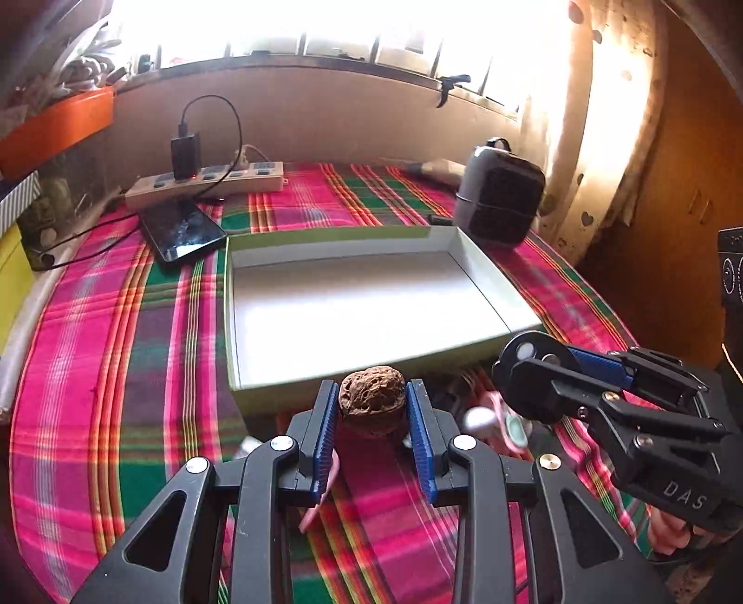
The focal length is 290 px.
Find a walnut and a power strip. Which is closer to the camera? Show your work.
Walnut: pixel (372, 395), depth ~ 11.0 cm
Power strip: pixel (264, 177), depth ~ 34.9 cm
Depths: 11.0 < 34.9
Closer: walnut
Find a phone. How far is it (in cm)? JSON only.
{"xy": [181, 233], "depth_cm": 25.1}
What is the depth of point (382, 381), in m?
0.12
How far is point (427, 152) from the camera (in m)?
0.57
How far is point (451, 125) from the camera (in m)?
0.53
